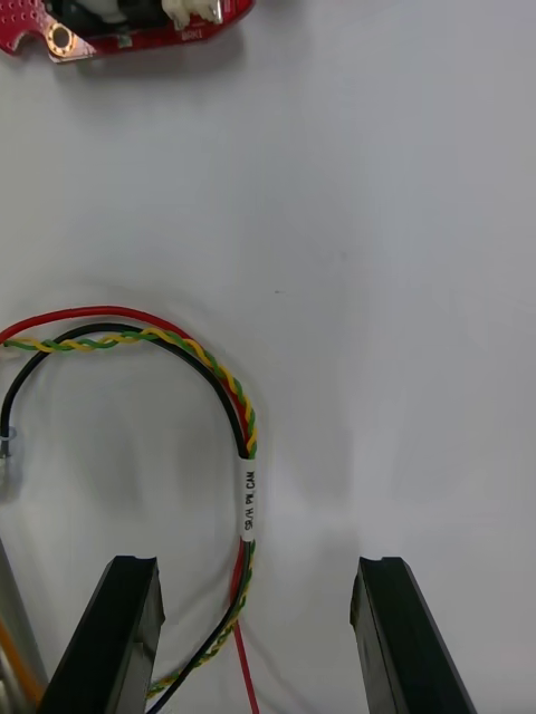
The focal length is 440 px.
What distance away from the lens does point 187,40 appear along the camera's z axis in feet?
0.250

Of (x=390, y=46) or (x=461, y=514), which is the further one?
(x=461, y=514)

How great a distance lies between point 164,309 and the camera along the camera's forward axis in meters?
0.100

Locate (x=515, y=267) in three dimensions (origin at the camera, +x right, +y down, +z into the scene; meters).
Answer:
(0.058, -0.020, 0.099)

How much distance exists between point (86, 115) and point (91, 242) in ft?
0.082

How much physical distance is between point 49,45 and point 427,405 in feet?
0.362

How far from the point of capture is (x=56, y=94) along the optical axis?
87 millimetres

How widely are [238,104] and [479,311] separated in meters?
0.070

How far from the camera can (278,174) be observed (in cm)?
9.2

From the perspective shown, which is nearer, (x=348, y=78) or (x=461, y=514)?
(x=348, y=78)

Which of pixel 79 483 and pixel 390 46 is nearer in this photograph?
pixel 390 46

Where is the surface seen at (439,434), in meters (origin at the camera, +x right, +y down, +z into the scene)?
(0.046, 0.020, 0.112)

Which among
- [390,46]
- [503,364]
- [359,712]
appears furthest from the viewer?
[359,712]

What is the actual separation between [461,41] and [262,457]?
100 mm

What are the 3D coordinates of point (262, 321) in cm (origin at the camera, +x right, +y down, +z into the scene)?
(0.1, -0.8, 10.2)

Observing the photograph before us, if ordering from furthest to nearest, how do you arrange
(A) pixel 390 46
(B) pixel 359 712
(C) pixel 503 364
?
(B) pixel 359 712, (C) pixel 503 364, (A) pixel 390 46

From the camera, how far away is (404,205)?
0.310 ft

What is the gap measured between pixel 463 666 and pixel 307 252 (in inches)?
5.51

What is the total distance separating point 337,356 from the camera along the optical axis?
0.105m

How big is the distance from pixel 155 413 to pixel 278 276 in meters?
0.045

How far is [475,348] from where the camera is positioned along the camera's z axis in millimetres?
105

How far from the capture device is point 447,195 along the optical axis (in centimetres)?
9.4

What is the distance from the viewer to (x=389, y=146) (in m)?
0.091
